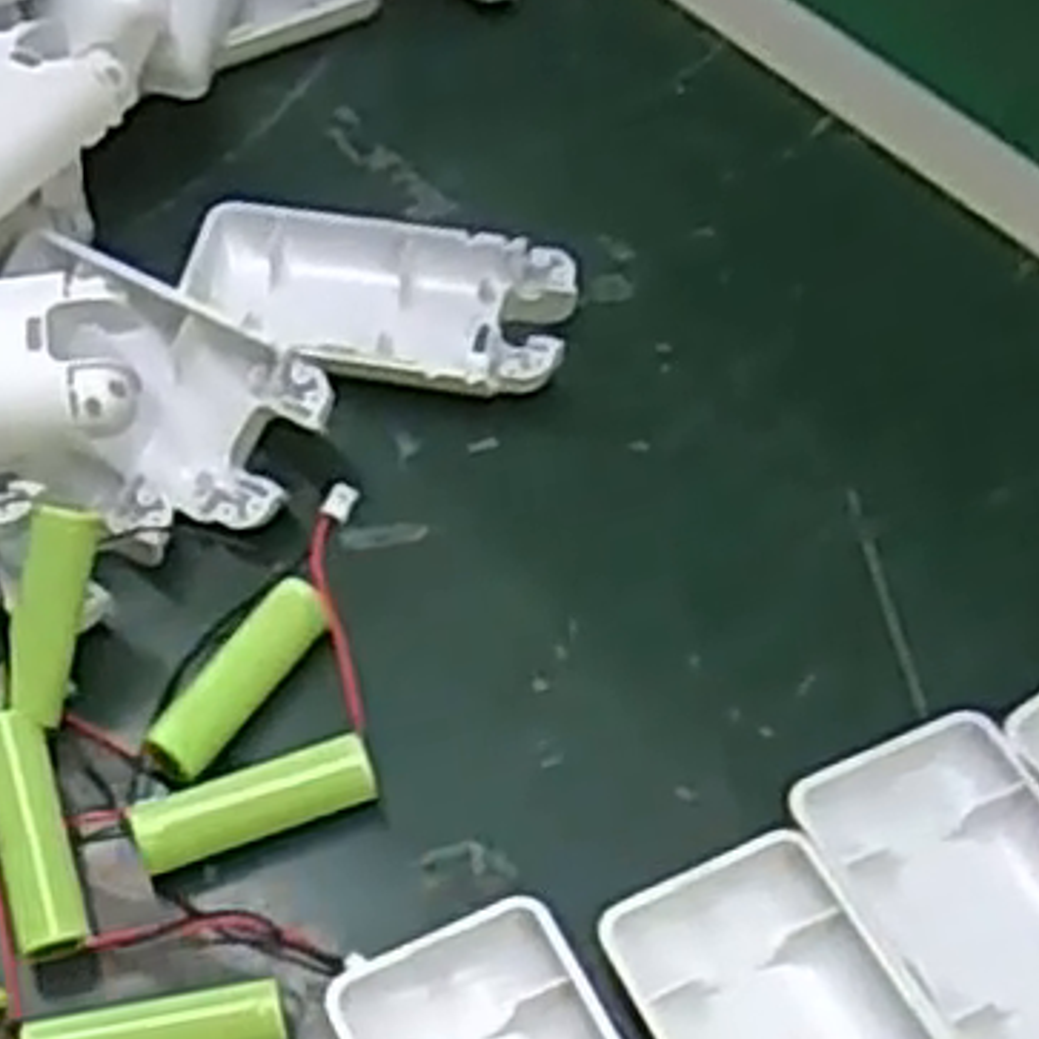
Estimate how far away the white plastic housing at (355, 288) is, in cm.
44.8
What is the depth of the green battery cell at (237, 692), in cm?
37.9
